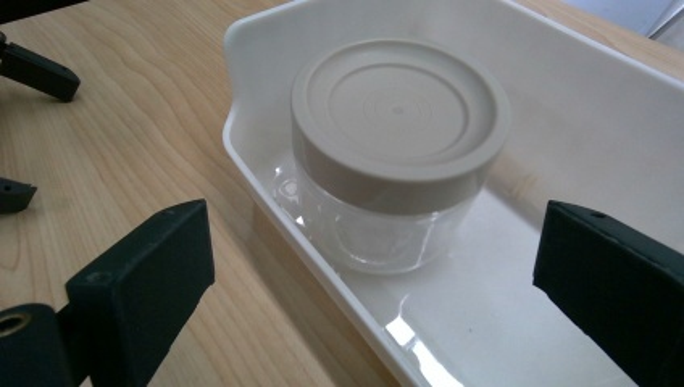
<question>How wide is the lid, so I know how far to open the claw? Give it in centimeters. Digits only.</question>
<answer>7.2</answer>
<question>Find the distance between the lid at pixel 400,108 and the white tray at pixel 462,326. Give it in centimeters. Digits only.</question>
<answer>10.7</answer>
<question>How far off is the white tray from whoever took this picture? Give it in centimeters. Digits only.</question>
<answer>16.7</answer>
